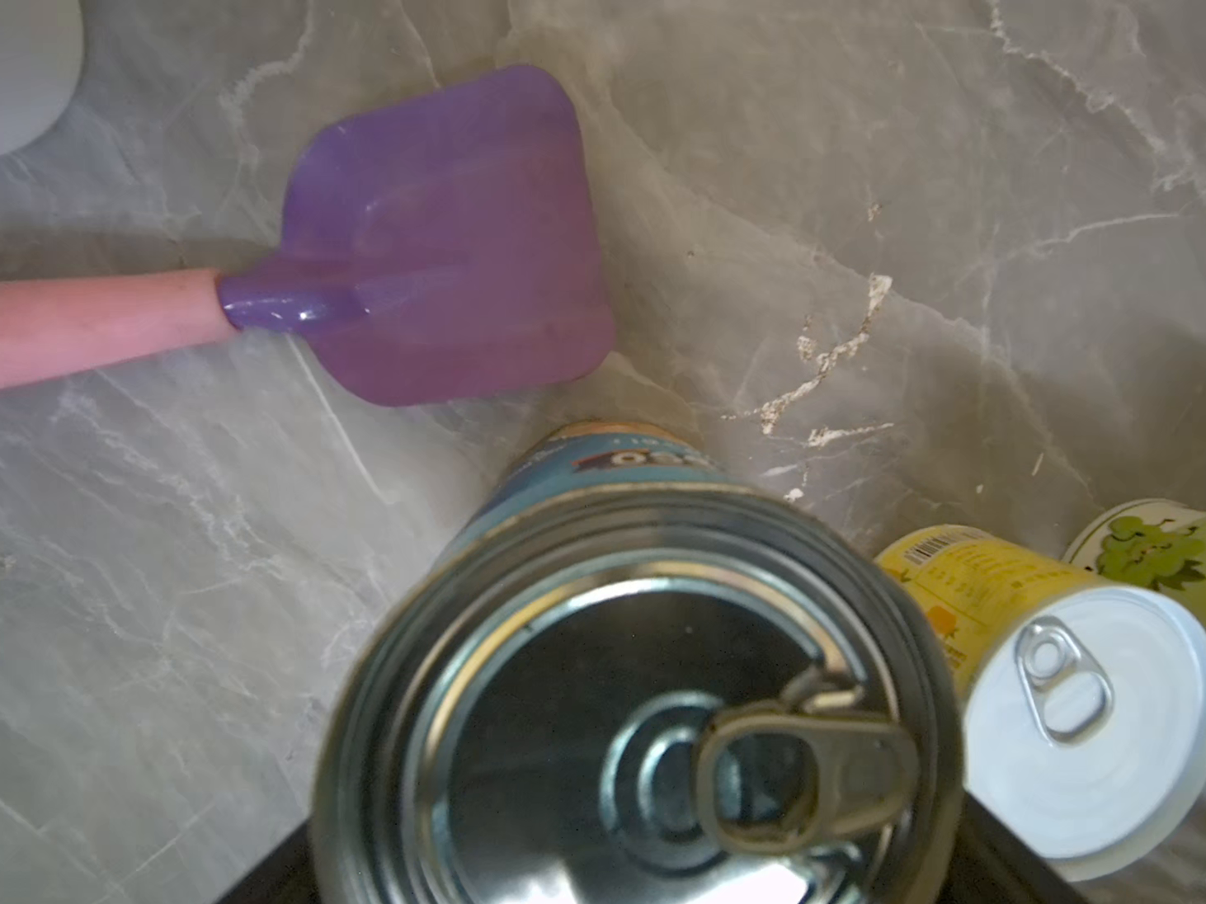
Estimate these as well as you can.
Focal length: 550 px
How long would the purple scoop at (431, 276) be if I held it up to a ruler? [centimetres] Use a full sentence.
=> The real-world length of the purple scoop at (431, 276) comes to approximately 10.0cm.
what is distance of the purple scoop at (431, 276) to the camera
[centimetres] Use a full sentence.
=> In this image, the depth of the purple scoop at (431, 276) is roughly 15.1cm.
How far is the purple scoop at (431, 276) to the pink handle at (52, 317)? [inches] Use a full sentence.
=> A string stretched from the purple scoop at (431, 276) to the pink handle at (52, 317) would measure 3.5in.
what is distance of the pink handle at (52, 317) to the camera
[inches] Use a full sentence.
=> In this image, the depth of the pink handle at (52, 317) is roughly 5.2in.
